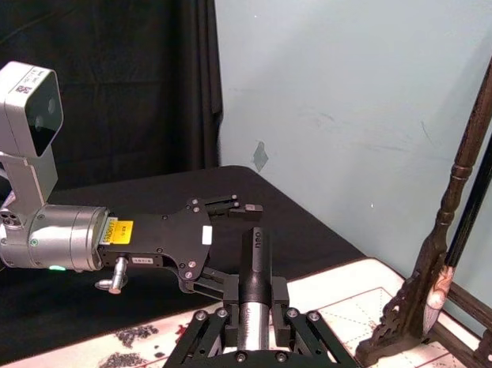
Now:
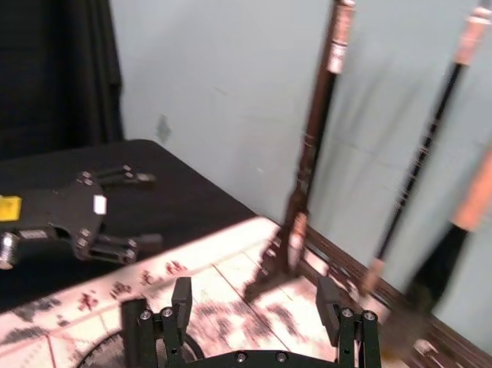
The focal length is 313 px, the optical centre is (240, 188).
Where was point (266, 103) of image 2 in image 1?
[384, 130]
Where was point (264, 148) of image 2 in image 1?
[379, 180]
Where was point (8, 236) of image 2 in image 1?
[120, 260]
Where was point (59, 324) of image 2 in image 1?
[155, 354]
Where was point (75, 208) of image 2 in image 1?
[183, 236]
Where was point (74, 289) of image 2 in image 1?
[172, 320]
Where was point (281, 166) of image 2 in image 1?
[400, 201]
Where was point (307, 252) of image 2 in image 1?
[446, 314]
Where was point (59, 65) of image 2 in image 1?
[169, 96]
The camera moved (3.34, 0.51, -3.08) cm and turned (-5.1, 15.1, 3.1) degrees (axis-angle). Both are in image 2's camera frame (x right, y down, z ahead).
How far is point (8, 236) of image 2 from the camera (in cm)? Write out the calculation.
In image 1: (120, 260)
Lens distortion: small
Without the rotation = (120, 260) rotated by (5.1, -15.1, -3.1) degrees = (20, 249)
Parallax in y = 249 - 236 = 13 px
Pixels from centre = 249 - 188 = 61 px
Depth = (focal length * move down - pixels from centre * move ahead) / parallax = (313 * 0.51 - 61 * (-3.08)) / 13 = (159.63 - (-187.88)) / 13 = 347.51 / 13 = 26.7 cm
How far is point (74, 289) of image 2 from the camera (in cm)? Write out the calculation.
In image 1: (172, 320)
Lens distortion: small
Without the rotation = (172, 320) rotated by (5.1, -15.1, -3.1) degrees = (90, 305)
Parallax in x = 90 - 74 = 16 px
Pixels from centre = 90 - 240 = -150 px
Depth = (focal length * move right - pixels from centre * move ahead) / parallax = (313 * 3.34 - (-150) * (-3.08)) / 16 = (1045.42 - 462) / 16 = 583.42 / 16 = 36.5 cm
